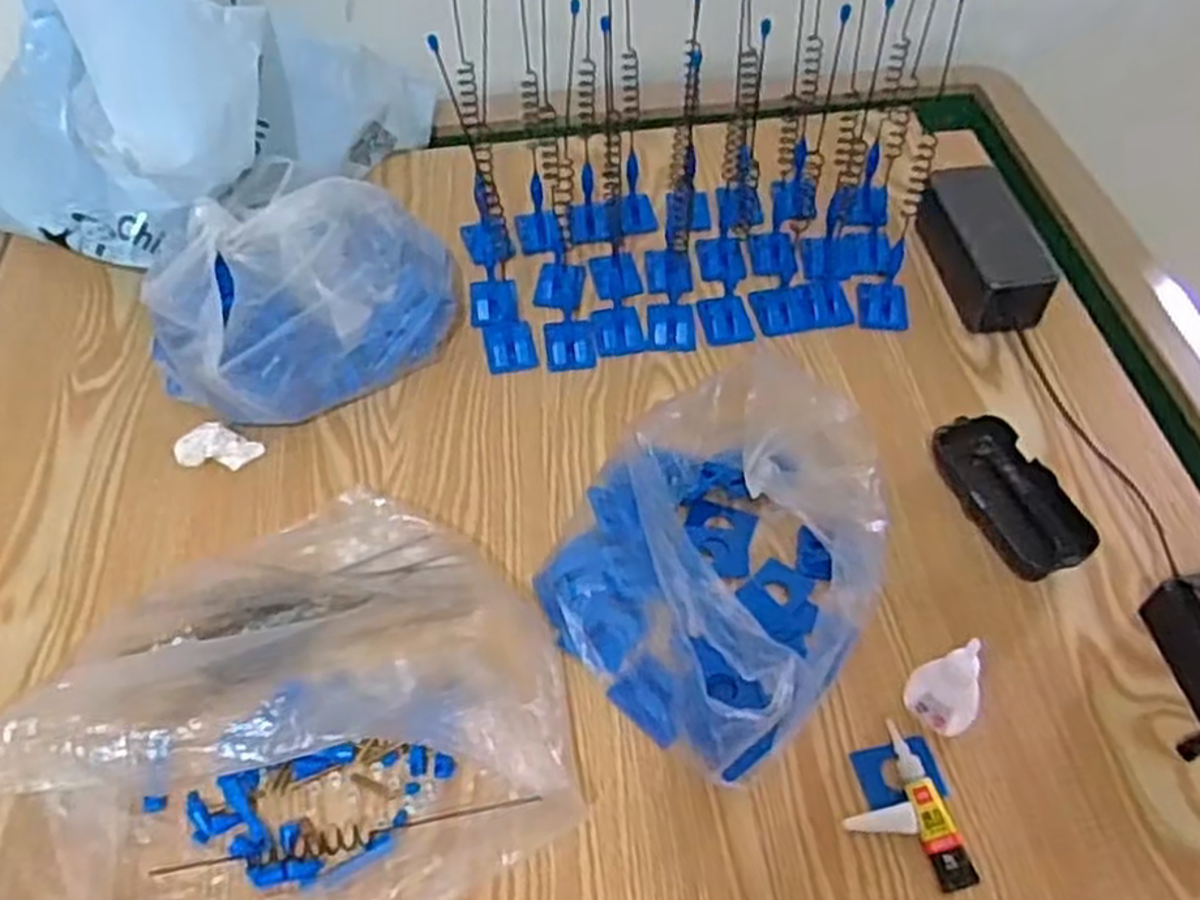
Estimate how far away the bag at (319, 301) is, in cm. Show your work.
Endpoints: (143, 301), (459, 301)
Actual span ≈ 20.9 cm
Span in pixels = 459 - 143 = 316 px
Focal length ≈ 970 px
Depth = focal length * actual span / span in pixels = 970 * 20.9 / 316 = 64.2 cm
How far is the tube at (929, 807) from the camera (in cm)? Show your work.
Endpoints: (888, 722), (964, 890)
Actual span ≈ 9.1 cm
Span in pixels = sqrt((964 - 888)^2 + (890 - 722)^2) = 184 px
Depth = focal length * actual span / span in pixels = 970 * 9.1 / 184 = 48.0 cm
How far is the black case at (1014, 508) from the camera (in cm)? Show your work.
Endpoints: (956, 418), (1074, 568)
Actual span ≈ 11.6 cm
Span in pixels = sqrt((1074 - 956)^2 + (568 - 418)^2) = 191 px
Depth = focal length * actual span / span in pixels = 970 * 11.6 / 191 = 58.9 cm
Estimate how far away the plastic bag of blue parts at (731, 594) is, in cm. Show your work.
Endpoints: (841, 394), (621, 712)
Actual span ≈ 20.5 cm
Span in pixels = sqrt((841 - 621)^2 + (712 - 394)^2) = 387 px
Depth = focal length * actual span / span in pixels = 970 * 20.5 / 387 = 51.4 cm
